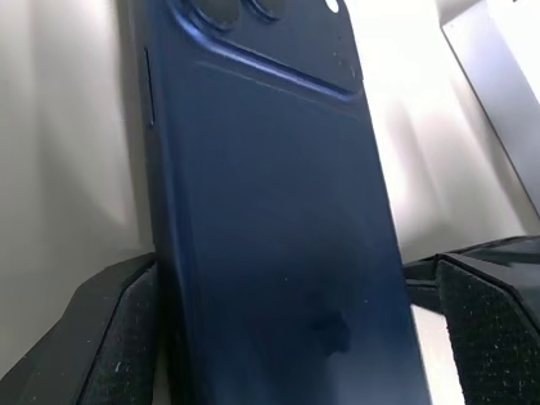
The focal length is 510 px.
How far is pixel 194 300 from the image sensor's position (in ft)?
0.287

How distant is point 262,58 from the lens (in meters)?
0.123

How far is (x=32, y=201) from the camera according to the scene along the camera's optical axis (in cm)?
9.0

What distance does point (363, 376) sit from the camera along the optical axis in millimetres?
116

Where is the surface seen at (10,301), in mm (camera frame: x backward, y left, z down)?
(-83, 44, 17)

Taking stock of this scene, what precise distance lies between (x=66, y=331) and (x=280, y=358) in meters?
0.045

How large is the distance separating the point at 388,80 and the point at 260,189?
101mm

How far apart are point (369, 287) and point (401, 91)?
9.4cm

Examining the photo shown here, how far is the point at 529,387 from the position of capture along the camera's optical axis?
69 millimetres

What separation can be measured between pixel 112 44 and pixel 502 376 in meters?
0.100

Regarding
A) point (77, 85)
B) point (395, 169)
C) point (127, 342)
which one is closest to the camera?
point (127, 342)

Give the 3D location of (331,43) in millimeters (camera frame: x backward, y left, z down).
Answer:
(-148, -18, -46)

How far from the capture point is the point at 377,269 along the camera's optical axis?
13.3cm

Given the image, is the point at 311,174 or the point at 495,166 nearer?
the point at 311,174

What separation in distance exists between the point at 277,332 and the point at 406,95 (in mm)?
127

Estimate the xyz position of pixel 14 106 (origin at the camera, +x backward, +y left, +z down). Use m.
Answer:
(-0.093, 0.048, -0.018)

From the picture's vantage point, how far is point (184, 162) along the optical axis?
3.77 inches

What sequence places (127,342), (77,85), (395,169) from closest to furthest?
(127,342)
(77,85)
(395,169)

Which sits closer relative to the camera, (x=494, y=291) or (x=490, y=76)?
(x=494, y=291)

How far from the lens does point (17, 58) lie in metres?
0.096

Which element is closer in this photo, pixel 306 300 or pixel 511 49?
pixel 306 300

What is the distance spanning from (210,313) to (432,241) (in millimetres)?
113

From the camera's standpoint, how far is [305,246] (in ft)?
0.375
